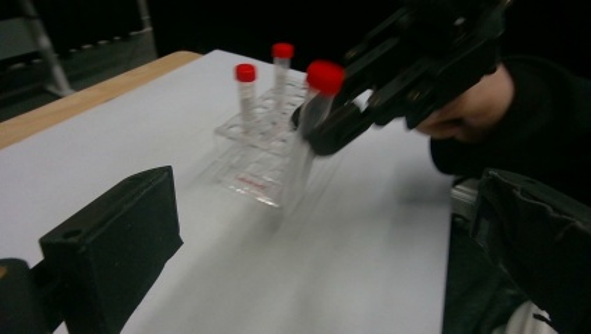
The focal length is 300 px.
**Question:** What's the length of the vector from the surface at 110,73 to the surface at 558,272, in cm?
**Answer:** around 221.8 centimeters

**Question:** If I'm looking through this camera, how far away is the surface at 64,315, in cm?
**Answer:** around 6.1 centimeters

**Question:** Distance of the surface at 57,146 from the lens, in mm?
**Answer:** around 367 millimeters

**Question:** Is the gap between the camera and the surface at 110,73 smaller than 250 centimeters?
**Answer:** yep

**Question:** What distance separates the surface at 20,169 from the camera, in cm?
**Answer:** around 33.4 centimeters

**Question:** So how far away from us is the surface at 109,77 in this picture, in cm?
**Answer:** around 180.5 centimeters

